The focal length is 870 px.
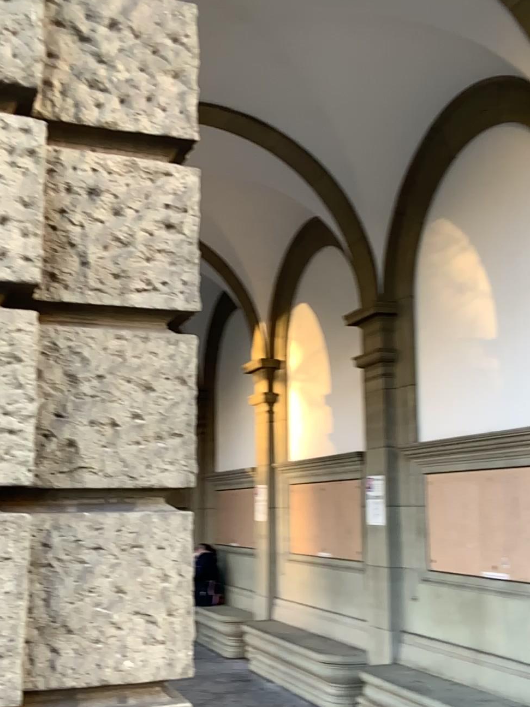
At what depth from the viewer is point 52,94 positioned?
2392 millimetres

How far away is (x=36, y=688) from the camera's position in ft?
7.20

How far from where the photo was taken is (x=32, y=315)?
230 cm

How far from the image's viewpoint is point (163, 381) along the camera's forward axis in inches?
95.4

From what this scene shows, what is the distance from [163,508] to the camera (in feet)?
7.75

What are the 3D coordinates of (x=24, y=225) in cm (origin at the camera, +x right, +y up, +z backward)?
(-61, 33, -222)

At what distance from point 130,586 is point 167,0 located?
1727 mm

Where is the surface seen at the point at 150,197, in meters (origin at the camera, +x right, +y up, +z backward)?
(-0.33, 0.45, -2.50)

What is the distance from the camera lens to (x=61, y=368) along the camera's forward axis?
234 centimetres

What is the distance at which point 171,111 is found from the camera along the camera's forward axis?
254 centimetres

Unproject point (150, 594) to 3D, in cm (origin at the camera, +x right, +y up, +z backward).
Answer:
(-31, -65, -232)

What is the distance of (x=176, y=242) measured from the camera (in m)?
2.50

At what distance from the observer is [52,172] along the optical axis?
2.33 m
